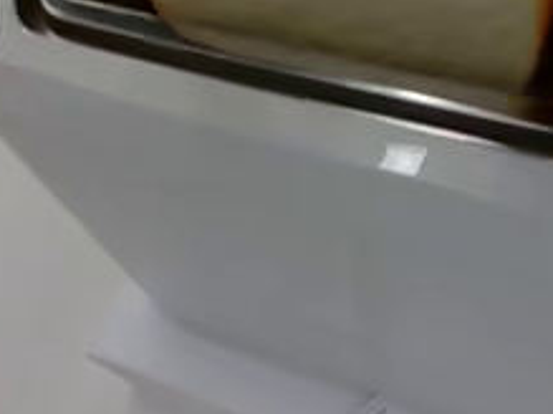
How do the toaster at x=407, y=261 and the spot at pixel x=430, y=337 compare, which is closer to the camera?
toaster at x=407, y=261
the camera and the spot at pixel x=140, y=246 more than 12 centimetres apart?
yes
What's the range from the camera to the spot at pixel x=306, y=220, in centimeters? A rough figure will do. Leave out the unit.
20
